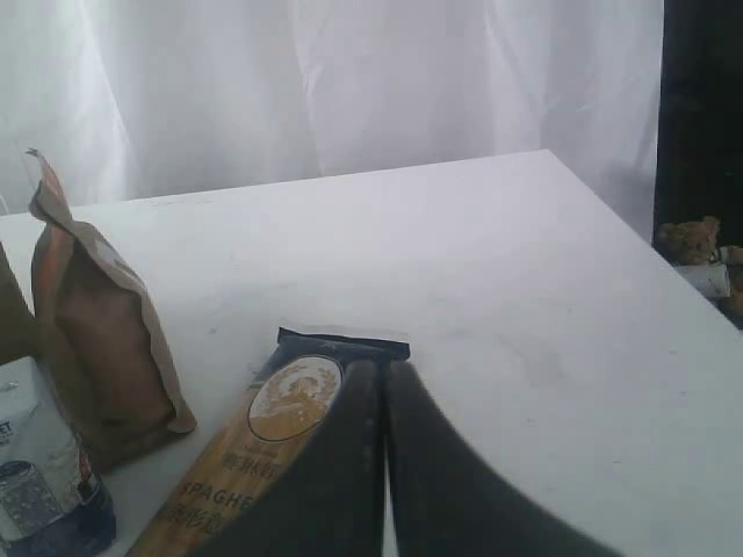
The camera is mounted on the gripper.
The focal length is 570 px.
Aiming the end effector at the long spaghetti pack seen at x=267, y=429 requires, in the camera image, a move down.
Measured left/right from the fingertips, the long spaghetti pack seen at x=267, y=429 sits 0.06 m to the left.
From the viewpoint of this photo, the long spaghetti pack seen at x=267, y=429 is 0.33 m away.
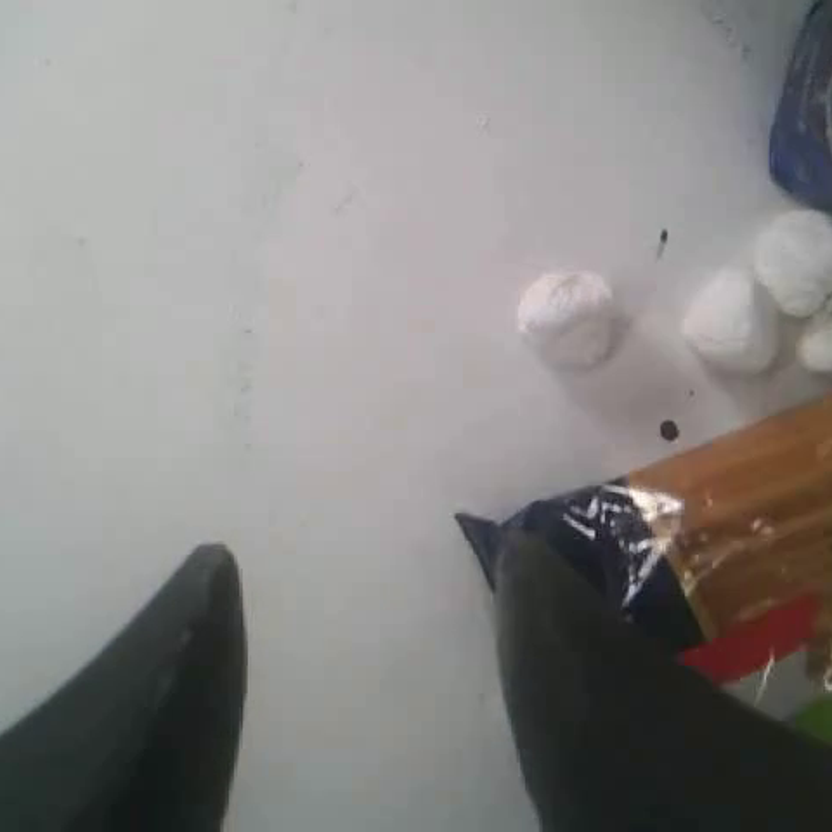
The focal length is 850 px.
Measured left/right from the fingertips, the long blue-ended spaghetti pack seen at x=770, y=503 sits 0.08 m to the right.
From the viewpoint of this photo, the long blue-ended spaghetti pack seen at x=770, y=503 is 0.17 m away.
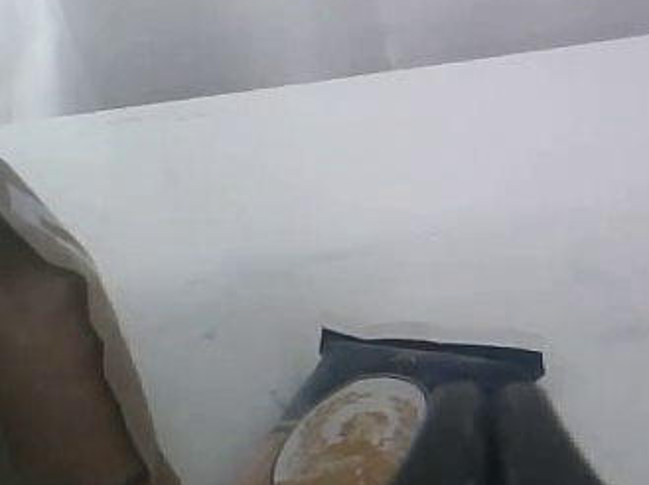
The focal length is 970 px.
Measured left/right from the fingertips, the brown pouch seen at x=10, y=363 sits 0.15 m to the left.
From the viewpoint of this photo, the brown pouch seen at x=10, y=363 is 0.31 m away.
